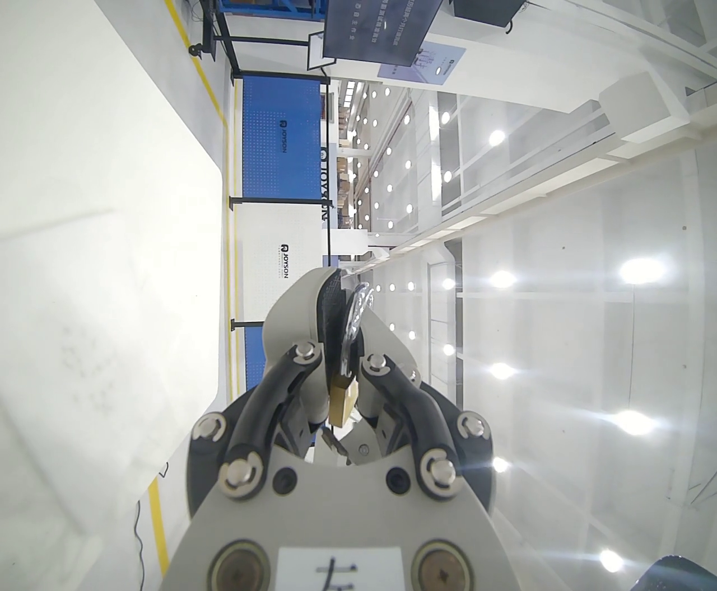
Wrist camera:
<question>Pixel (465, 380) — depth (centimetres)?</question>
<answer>Depth: 842.5 cm.</answer>
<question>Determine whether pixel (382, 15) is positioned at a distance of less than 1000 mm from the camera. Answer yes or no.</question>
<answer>no</answer>
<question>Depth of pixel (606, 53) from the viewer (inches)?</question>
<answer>98.8 in, roughly.</answer>
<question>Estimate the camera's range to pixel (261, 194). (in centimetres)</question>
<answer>Close to 313.0 cm.</answer>
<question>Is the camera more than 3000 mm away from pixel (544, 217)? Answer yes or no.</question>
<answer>yes</answer>
